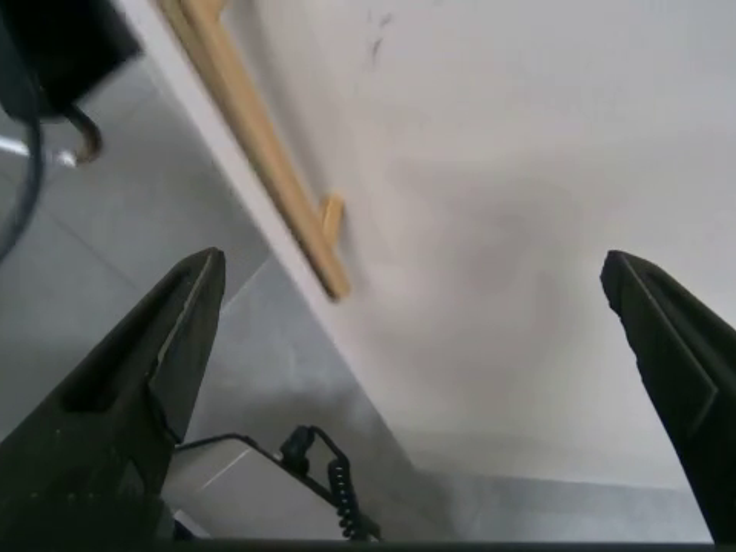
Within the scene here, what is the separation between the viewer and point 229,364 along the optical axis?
2.831ft

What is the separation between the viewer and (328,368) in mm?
804

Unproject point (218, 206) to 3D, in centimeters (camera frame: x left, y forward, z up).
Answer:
(24.0, 81.6, 11.3)

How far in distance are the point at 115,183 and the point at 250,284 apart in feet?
1.04

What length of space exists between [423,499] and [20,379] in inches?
22.43

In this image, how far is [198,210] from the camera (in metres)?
0.79

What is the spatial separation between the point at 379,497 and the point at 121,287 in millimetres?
486

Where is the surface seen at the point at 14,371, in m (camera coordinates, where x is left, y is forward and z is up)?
(0.475, 0.683, -0.129)

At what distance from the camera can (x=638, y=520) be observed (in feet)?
1.91

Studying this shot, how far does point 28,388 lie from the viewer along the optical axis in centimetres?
70.5

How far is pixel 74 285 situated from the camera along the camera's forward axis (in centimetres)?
70.4

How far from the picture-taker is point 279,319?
2.883ft

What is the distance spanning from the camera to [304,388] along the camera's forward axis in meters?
0.80

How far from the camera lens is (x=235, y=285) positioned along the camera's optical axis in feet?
3.05

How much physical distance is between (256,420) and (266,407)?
0.03 m

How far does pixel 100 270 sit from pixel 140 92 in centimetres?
25.6

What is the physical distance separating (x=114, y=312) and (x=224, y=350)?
0.19 metres

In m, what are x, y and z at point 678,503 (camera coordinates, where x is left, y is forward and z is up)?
(-0.369, 0.581, -0.271)
